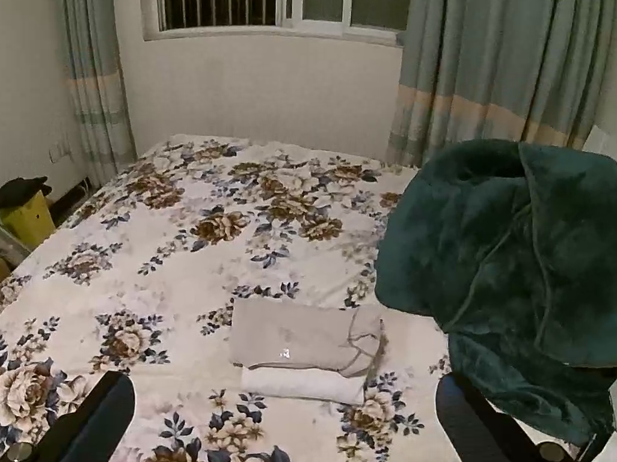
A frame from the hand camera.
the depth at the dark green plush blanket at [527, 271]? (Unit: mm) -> 749 millimeters
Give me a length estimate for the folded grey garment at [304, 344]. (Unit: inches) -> 11.3 inches
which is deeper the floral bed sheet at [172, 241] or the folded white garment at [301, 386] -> the floral bed sheet
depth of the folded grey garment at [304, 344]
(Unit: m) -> 0.678 meters
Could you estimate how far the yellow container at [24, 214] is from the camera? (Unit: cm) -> 148.8 centimeters
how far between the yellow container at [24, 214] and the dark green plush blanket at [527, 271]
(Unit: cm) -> 199.5 centimeters
